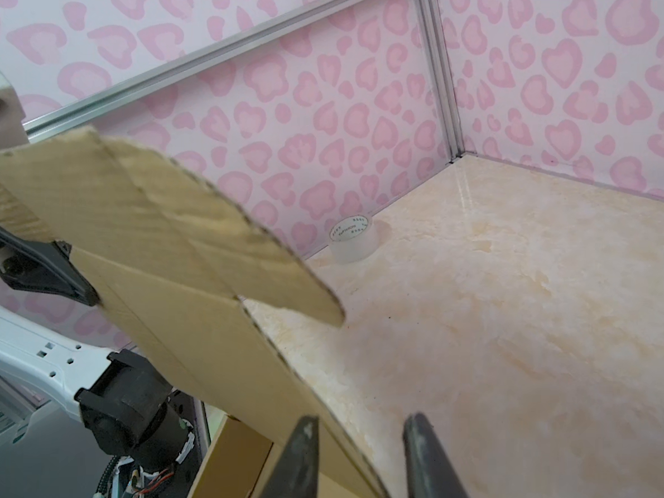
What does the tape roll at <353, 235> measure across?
The breadth of the tape roll at <353, 235> is about 9.1 centimeters.

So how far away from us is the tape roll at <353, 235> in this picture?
From where the picture was taken, the tape roll at <353, 235> is about 69.1 centimeters away.

